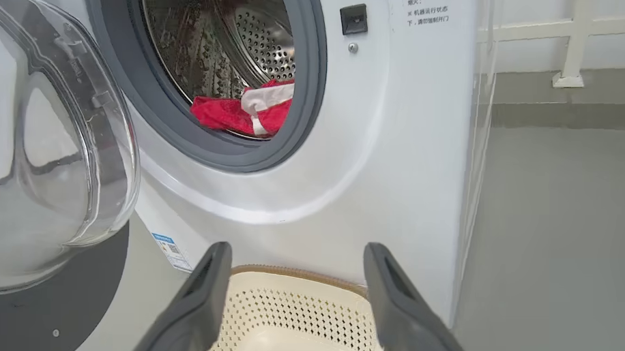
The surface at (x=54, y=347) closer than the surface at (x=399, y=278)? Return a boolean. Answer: false
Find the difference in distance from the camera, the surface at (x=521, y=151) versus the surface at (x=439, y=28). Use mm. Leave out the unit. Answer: 696
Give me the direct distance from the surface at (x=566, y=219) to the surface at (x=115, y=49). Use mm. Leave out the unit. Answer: 892
